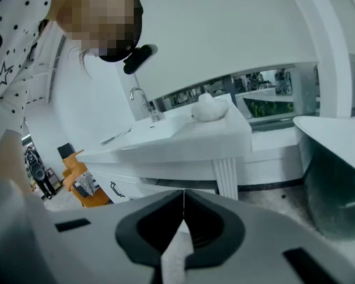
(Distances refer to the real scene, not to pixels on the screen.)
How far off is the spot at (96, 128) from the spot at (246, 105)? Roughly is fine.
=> 2067 mm
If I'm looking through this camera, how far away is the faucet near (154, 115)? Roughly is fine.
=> 711 mm
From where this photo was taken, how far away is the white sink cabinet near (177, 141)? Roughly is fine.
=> 195 mm
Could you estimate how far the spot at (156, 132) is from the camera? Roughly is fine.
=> 668 mm
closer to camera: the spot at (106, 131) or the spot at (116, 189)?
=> The spot at (116, 189)
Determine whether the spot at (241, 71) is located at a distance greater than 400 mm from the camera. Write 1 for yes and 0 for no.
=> 1
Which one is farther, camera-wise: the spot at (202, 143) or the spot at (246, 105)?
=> The spot at (246, 105)
